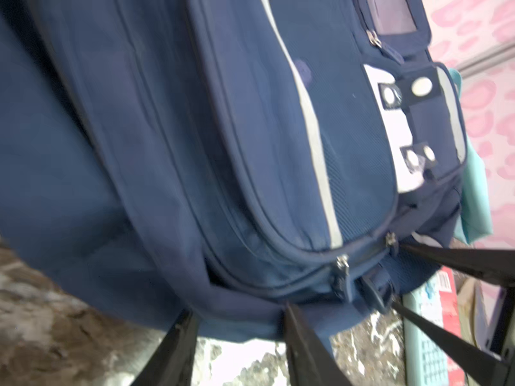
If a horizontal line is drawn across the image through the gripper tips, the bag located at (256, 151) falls above it.
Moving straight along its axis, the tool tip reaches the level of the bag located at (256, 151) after 1 in.
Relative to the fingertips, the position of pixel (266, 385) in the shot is lower.
